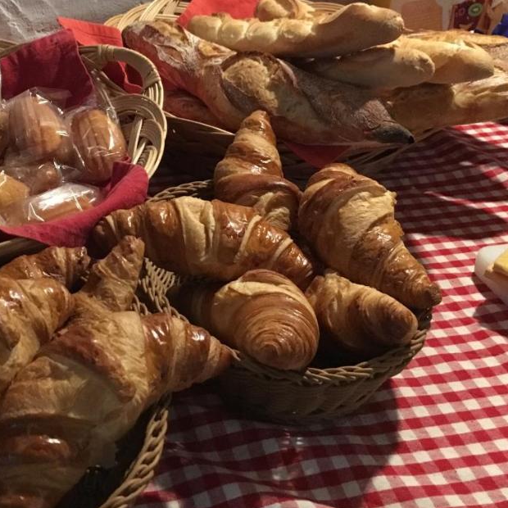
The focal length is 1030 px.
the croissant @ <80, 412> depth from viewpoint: 0.57 meters
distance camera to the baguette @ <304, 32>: 0.90 meters
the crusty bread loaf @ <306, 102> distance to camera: 0.88 meters
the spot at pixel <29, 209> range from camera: 0.77 meters
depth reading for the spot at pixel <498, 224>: 0.89 meters
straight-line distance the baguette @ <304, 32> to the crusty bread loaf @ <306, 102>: 0.07 meters
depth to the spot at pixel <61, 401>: 0.57 meters
